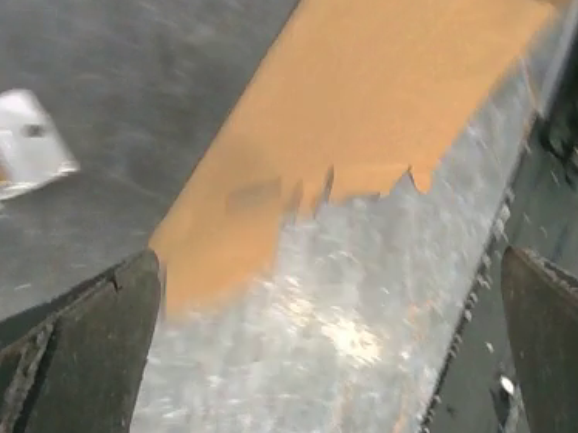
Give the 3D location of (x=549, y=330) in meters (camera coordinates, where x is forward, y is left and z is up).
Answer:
(0.113, -0.050, -0.022)

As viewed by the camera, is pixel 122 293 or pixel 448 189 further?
pixel 448 189

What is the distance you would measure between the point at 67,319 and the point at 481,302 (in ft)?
1.226

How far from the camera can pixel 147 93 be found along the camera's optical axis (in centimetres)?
35.9

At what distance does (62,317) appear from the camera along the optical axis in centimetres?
10.2

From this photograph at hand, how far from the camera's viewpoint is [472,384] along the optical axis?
1.363 ft

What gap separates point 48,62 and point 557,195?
0.382 meters

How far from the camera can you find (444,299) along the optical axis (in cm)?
41.9

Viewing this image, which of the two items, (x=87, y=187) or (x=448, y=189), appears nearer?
(x=87, y=187)

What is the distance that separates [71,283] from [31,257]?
2.4cm

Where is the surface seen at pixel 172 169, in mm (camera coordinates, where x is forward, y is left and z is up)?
(358, 67, 28)

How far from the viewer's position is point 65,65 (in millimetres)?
343

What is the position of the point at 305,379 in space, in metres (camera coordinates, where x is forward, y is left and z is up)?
(0.371, -0.010, -0.098)

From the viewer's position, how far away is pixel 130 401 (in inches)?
5.25

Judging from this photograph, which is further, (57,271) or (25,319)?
(57,271)

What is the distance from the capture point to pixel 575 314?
0.329 ft

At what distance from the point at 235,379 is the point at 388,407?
105 mm

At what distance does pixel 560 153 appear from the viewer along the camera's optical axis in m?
0.478

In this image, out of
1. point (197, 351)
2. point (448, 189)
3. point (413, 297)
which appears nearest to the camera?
point (197, 351)

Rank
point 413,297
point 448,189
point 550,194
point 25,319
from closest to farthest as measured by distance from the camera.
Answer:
point 25,319 < point 413,297 < point 448,189 < point 550,194

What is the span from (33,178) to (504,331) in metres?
0.326

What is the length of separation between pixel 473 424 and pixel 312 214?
0.182m

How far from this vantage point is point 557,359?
0.109 metres
